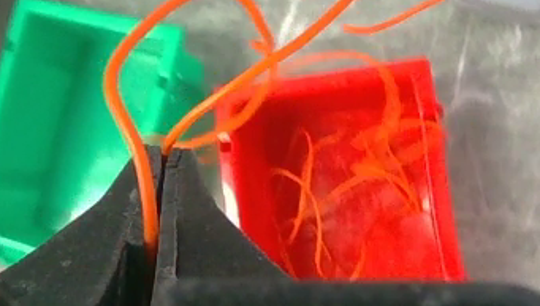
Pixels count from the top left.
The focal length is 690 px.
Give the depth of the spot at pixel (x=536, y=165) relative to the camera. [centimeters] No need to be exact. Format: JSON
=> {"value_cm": 43}
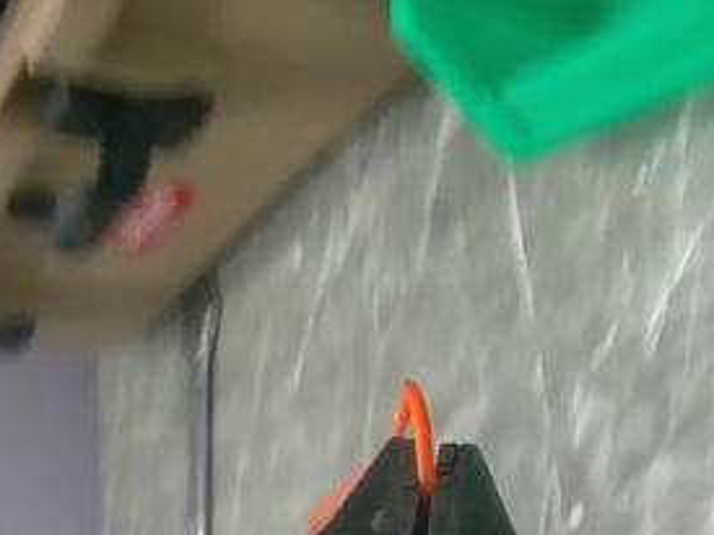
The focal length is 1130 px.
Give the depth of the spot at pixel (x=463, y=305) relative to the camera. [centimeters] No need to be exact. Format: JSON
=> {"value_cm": 47}
